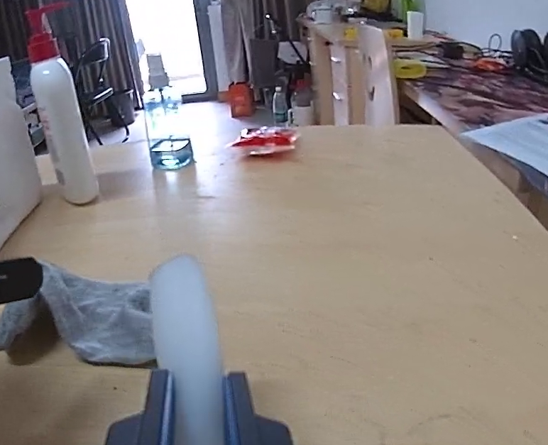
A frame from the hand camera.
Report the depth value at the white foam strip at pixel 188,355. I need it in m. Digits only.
0.126
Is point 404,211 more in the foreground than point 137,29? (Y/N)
Y.
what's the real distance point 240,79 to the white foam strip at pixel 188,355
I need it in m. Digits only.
3.585
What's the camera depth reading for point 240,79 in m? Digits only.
3.485
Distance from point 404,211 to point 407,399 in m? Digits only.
0.189
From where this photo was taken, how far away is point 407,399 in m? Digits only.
0.193
